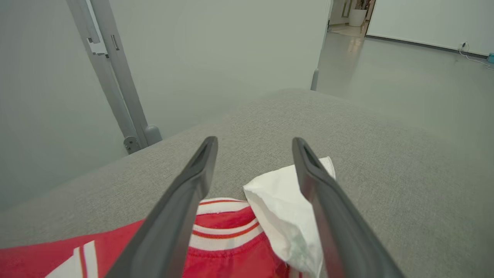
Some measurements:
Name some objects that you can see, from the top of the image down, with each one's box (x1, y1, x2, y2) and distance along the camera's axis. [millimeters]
white partition panel: [110, 0, 332, 138], 595 mm
red jersey: [0, 198, 299, 278], 168 mm

